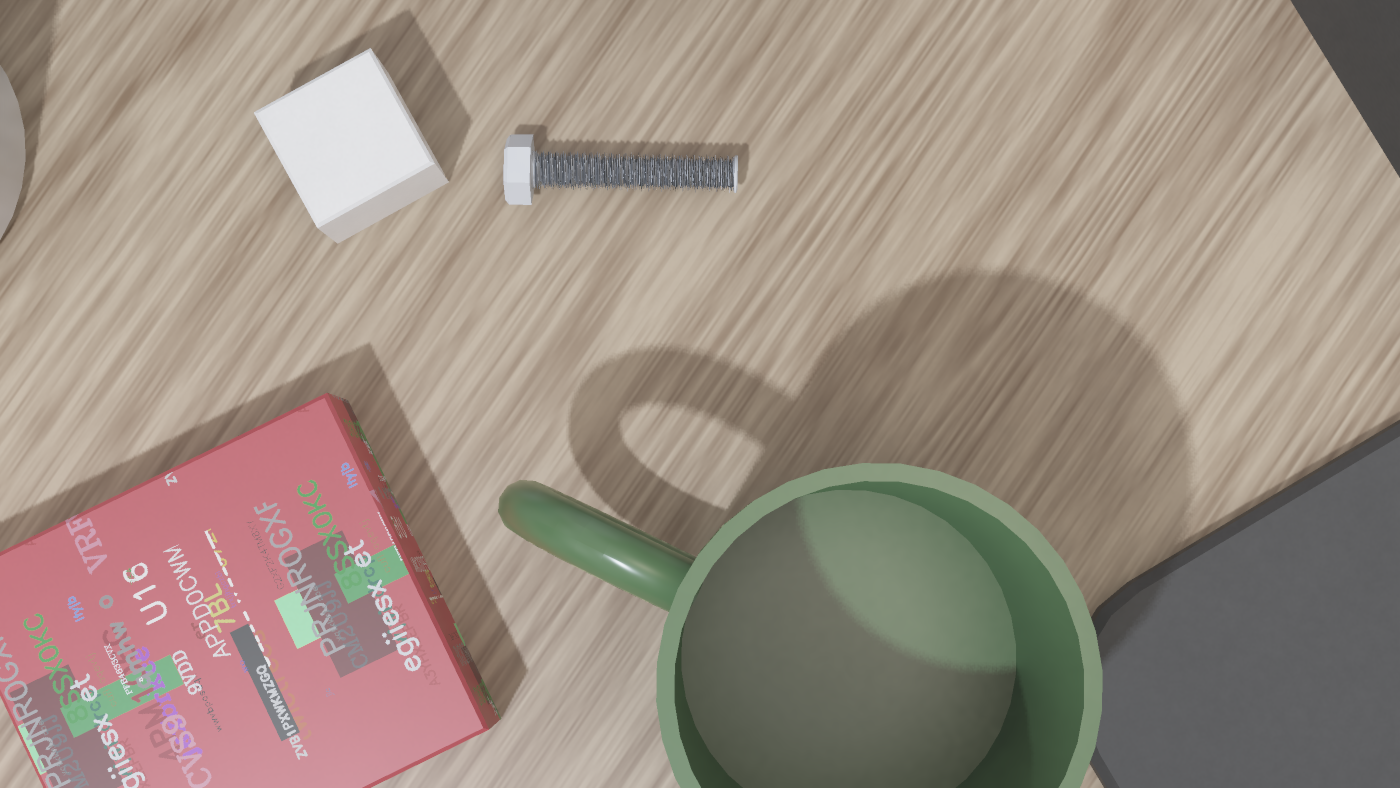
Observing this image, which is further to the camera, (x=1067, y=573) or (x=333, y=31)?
(x=333, y=31)

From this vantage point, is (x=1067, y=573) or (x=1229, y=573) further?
(x=1229, y=573)

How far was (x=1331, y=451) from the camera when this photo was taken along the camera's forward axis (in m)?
0.480

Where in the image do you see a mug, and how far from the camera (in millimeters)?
[854, 634], 475 millimeters

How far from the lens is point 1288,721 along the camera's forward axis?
18.40 inches

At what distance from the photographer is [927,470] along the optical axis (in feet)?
1.277

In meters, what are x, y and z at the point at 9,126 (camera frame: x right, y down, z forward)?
(-0.138, -0.053, 0.469)

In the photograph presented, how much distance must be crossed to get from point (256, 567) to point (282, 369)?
0.049m

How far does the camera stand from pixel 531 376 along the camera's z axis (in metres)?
0.482

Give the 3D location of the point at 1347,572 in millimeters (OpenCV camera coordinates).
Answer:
(129, 36, 469)

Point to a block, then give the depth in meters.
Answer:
(351, 147), 0.459 meters

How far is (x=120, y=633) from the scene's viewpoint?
0.452 metres

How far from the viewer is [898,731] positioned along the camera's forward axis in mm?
473

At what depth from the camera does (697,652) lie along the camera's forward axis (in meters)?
0.475

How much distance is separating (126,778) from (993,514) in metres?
0.178

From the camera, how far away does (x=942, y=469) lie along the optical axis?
1.577ft

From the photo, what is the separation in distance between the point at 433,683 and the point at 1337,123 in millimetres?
216

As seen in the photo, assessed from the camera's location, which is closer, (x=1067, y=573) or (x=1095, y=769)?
(x=1067, y=573)

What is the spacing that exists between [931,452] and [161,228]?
165 millimetres
